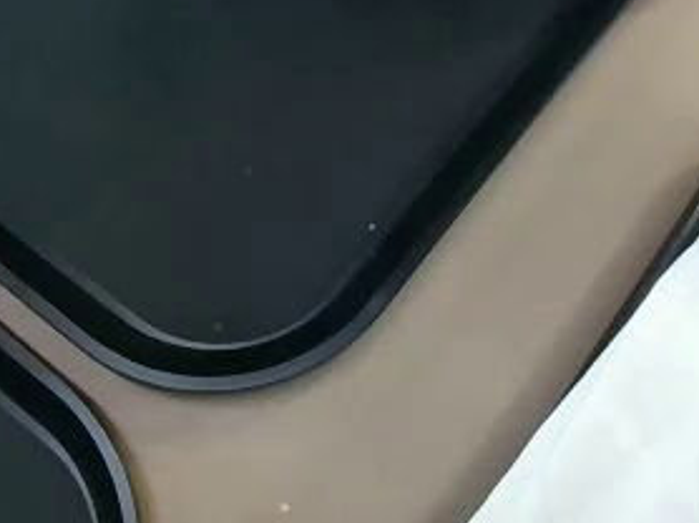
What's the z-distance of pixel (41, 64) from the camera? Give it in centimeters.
Estimated at 28.1 cm.

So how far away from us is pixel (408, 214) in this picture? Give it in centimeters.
26.5 cm.

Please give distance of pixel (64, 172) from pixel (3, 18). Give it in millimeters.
My estimate is 65 mm.

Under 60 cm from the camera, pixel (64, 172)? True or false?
true

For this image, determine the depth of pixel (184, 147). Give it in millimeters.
The camera is 272 mm from pixel (184, 147).

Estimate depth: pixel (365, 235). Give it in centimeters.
Depth: 26.3 cm.

